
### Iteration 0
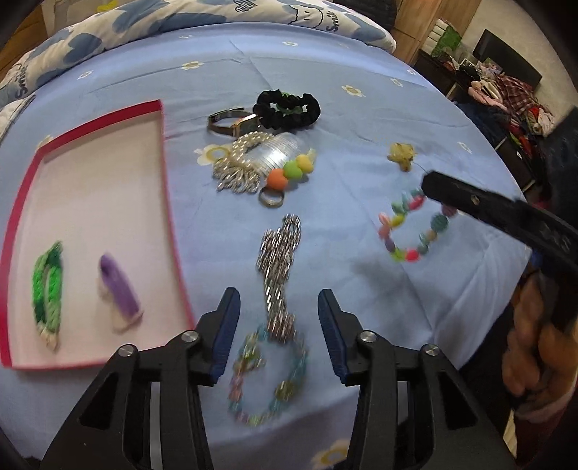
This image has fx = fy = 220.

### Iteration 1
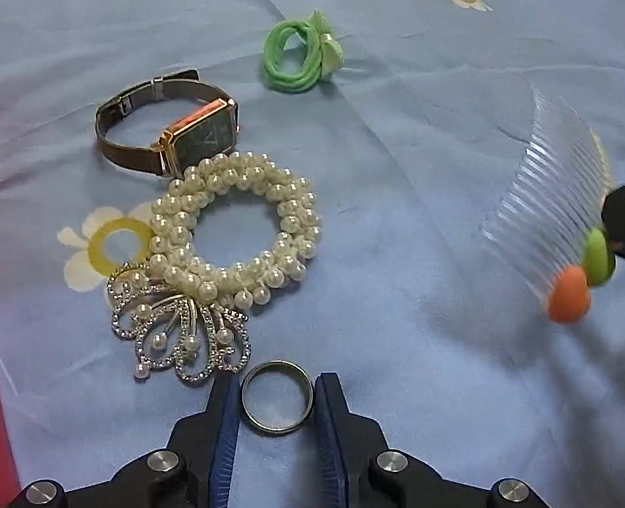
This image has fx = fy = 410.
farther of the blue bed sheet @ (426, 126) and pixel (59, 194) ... blue bed sheet @ (426, 126)
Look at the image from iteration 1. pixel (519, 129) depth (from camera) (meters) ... 0.204
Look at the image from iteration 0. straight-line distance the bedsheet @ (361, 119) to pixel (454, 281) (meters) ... 0.275
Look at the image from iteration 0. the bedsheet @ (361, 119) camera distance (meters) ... 0.307
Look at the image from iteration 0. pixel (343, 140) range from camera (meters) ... 0.265
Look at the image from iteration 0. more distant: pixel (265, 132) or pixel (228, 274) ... pixel (265, 132)
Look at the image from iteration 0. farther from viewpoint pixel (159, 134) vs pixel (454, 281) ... pixel (159, 134)
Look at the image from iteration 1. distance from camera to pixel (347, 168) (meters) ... 0.166
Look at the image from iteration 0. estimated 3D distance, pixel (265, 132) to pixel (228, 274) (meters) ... 0.180
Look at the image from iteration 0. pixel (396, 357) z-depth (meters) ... 0.063
